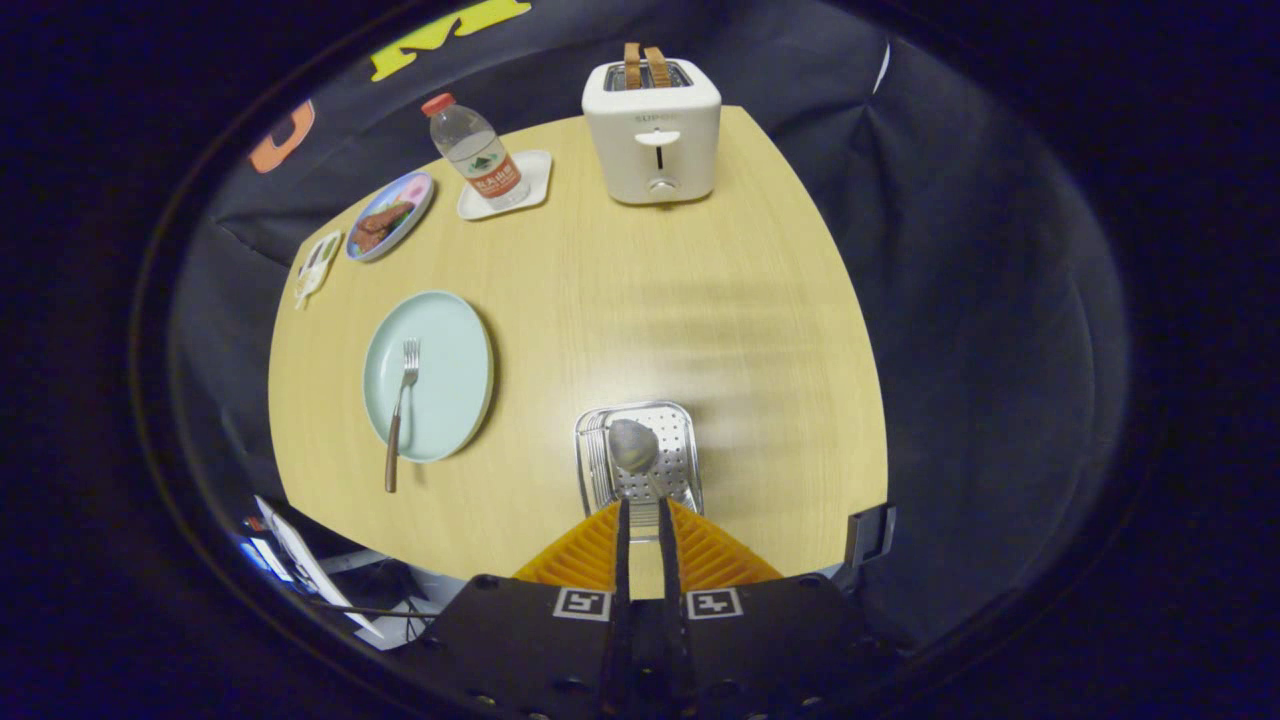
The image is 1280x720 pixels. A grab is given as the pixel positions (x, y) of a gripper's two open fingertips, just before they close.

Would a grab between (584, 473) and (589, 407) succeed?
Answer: No

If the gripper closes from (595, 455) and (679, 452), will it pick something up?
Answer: Yes

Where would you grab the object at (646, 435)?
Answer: [[601, 444], [671, 445]]

